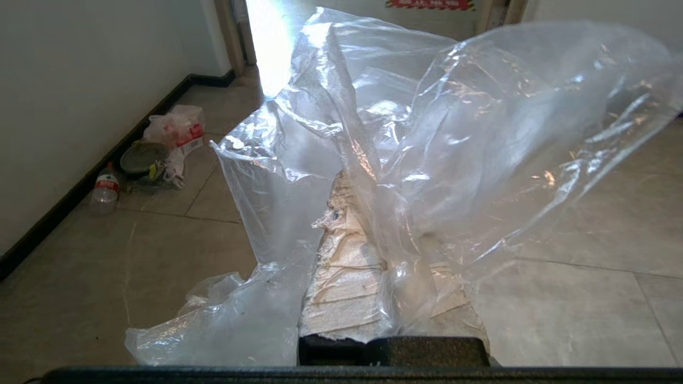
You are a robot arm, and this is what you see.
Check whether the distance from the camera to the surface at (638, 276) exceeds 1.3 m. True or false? false
